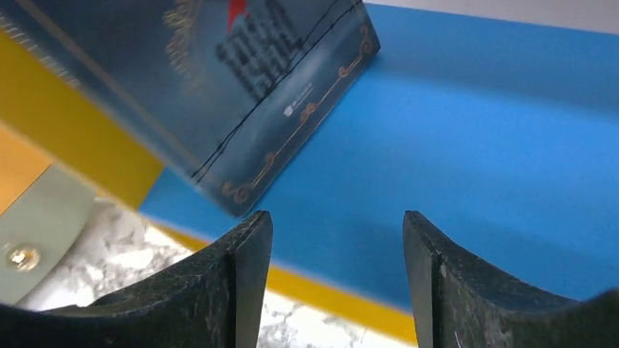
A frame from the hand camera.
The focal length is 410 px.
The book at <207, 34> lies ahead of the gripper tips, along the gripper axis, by 9cm.
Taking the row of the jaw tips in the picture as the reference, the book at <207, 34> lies above it.
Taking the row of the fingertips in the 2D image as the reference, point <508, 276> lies below it.
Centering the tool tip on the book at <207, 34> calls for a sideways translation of 6cm to the left.
